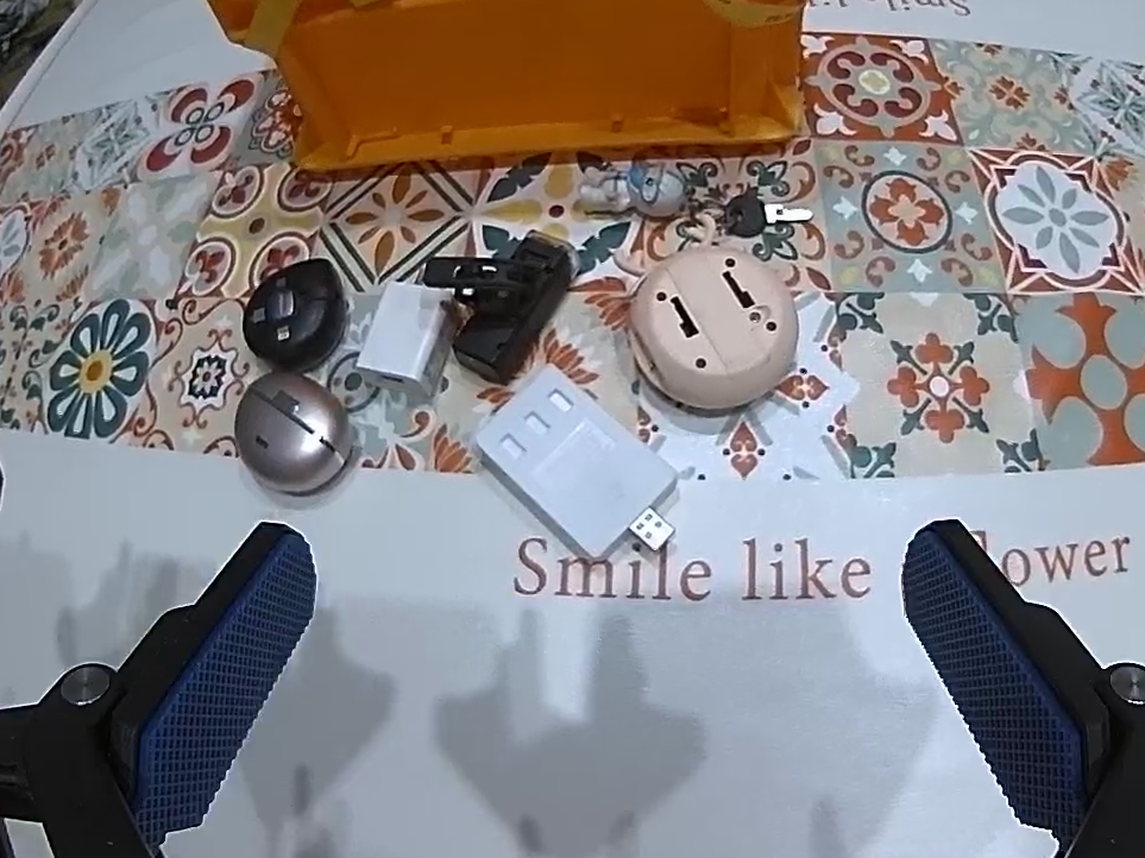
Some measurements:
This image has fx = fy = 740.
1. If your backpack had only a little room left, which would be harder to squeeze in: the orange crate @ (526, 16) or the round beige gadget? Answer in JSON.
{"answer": "the orange crate"}
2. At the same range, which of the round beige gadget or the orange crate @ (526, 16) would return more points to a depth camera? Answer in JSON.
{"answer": "the orange crate"}
